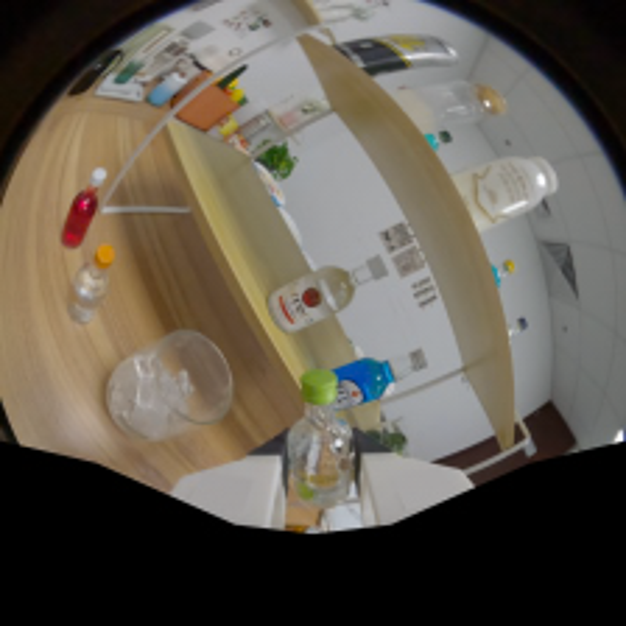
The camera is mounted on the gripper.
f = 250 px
[request] How far away does the surface at (174,387) sit from the point where this was shot, in metres?
[reply] approximately 0.18 m
[request] Could you estimate how far the surface at (169,194) is from the camera, in metres?
[reply] approximately 0.35 m
[request] Please tell me the depth of the surface at (333,199) as seen from the camera. Give it in metres.
[reply] approximately 1.81 m
